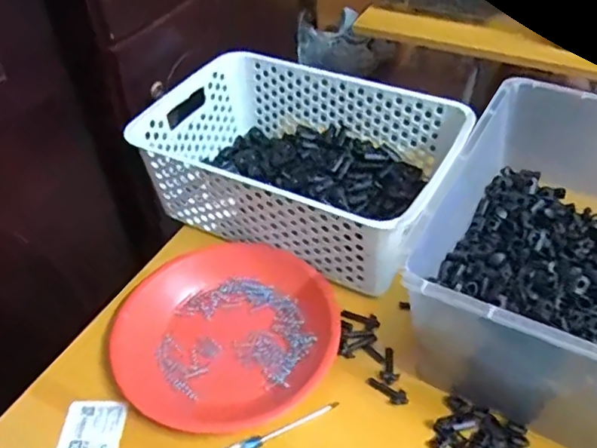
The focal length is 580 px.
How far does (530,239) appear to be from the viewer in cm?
55.3

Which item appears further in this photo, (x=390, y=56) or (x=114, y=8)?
(x=390, y=56)

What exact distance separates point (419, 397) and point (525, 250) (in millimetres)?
181

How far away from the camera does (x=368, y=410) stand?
47.5 cm

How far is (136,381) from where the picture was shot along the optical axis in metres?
0.49

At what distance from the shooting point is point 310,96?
2.213 ft

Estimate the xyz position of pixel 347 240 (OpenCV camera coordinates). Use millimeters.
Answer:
(43, 15, 511)

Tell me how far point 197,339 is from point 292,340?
87 mm

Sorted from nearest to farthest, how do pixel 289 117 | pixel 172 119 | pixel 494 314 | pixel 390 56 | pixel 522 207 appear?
1. pixel 494 314
2. pixel 522 207
3. pixel 172 119
4. pixel 289 117
5. pixel 390 56

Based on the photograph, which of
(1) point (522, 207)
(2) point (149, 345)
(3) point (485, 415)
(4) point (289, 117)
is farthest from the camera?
(4) point (289, 117)

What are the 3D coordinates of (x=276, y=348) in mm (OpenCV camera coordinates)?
(-20, 110, 513)

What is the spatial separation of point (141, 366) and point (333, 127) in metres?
0.34

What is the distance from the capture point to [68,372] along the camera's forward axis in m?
0.51

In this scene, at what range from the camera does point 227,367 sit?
0.50 metres

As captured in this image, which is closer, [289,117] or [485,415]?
[485,415]

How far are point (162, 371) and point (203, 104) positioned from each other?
0.32 m

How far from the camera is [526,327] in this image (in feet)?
1.18

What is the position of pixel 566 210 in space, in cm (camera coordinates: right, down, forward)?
(27.0, -1.4, 58.5)

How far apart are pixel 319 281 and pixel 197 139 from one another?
246 millimetres

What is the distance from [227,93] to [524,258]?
389mm

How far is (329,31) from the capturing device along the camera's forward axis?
1747 mm

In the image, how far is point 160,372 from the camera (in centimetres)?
50.0
